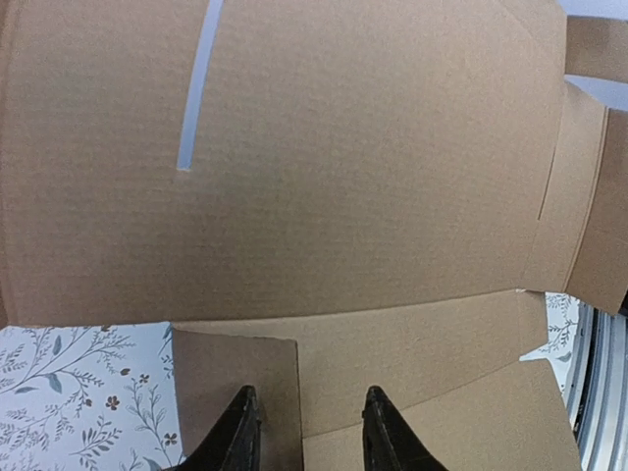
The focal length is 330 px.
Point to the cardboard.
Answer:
[392, 196]

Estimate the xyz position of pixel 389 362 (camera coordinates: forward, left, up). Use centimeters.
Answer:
(16.5, -4.1, -7.0)

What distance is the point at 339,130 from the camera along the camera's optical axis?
118 millimetres

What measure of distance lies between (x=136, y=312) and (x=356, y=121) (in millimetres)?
101

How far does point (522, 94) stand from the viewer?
167 mm

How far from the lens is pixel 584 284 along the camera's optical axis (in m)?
0.231

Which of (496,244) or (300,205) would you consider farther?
(496,244)

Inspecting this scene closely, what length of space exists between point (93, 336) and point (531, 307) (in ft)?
1.550

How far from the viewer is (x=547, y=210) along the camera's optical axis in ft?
0.700

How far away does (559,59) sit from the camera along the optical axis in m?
0.179

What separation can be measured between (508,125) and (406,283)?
0.370ft

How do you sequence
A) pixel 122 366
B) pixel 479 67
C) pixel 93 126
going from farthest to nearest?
pixel 122 366 > pixel 479 67 > pixel 93 126

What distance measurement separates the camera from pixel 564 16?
0.170 metres

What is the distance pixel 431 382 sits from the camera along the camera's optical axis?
184 mm

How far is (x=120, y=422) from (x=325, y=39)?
360mm

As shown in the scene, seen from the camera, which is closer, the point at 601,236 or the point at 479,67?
the point at 479,67

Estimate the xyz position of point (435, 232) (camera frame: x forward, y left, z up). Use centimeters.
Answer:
(16.0, -6.2, -0.1)

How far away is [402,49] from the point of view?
0.119 metres
